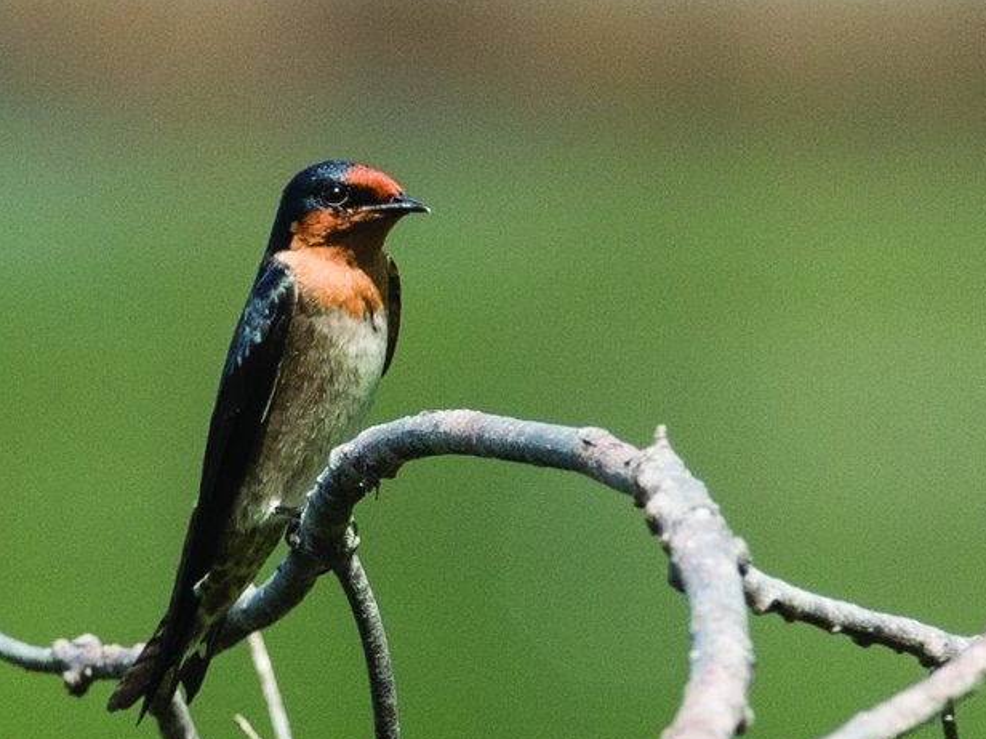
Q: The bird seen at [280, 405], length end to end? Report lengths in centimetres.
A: about 12.8 centimetres
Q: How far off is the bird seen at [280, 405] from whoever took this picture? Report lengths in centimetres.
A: about 63.4 centimetres
